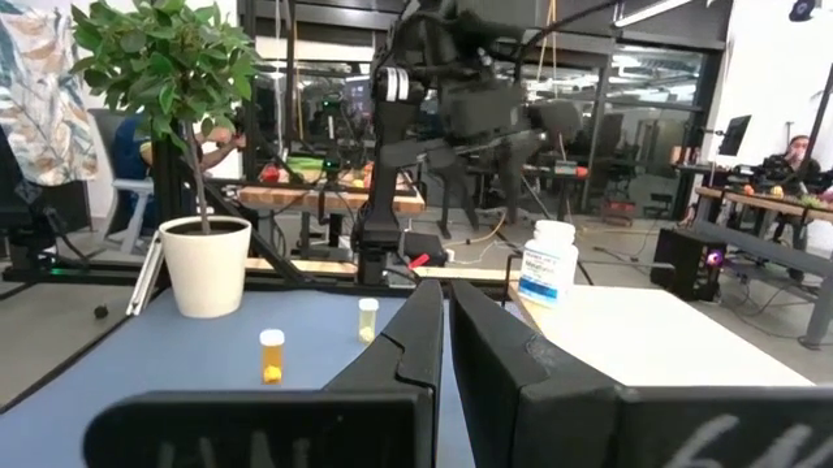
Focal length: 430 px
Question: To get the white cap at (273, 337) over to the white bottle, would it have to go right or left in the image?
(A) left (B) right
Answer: B

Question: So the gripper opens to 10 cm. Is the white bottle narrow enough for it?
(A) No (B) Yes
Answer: B

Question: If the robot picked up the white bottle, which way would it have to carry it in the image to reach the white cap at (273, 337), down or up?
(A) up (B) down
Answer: B

